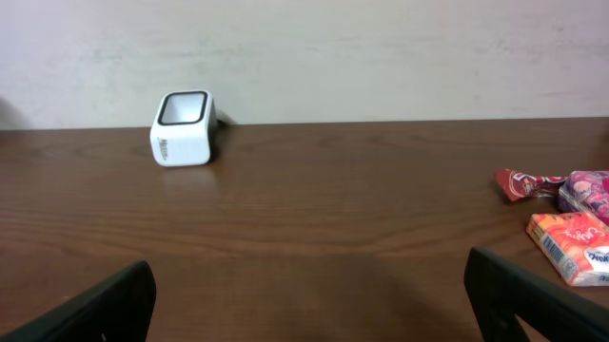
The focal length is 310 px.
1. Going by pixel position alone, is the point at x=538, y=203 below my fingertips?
no
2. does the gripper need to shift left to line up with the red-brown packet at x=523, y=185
no
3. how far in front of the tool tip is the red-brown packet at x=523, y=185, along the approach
approximately 25 centimeters
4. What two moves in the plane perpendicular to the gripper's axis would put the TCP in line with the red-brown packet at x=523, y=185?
26 centimeters right / 9 centimeters down
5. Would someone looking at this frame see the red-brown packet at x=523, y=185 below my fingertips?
no
